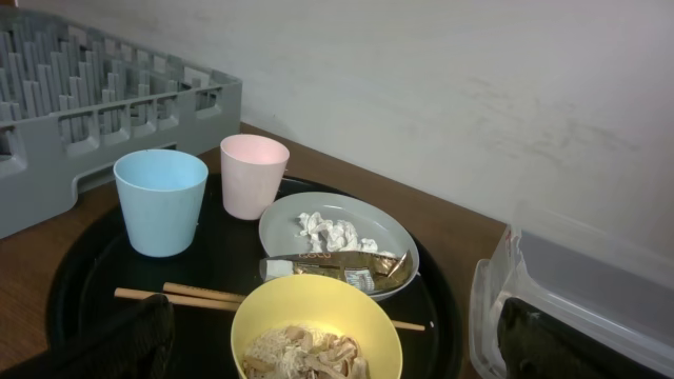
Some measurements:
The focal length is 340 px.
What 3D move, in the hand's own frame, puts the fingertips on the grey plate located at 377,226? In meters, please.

In the end effector's own frame, reaching the grey plate located at 377,226 takes a move of 0.05 m right, 0.16 m down and 0.32 m forward.

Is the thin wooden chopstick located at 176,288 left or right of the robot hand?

Pretty sure it's left.

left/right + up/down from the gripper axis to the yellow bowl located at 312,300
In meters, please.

The in-plane displacement from the gripper axis to the yellow bowl located at 312,300 amounts to 0.02 m left and 0.13 m down.

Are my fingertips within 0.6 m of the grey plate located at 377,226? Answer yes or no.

Yes

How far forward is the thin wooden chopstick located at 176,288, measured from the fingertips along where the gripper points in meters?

Still 0.16 m.

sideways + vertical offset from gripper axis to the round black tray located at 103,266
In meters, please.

Move the gripper 0.21 m left and 0.12 m down.

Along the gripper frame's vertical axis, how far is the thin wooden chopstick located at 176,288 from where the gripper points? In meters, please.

The gripper should go 0.13 m down.

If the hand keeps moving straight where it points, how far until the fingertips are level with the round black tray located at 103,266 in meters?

Around 0.17 m forward.

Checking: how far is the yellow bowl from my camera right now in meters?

It's roughly 0.28 m from the lens.

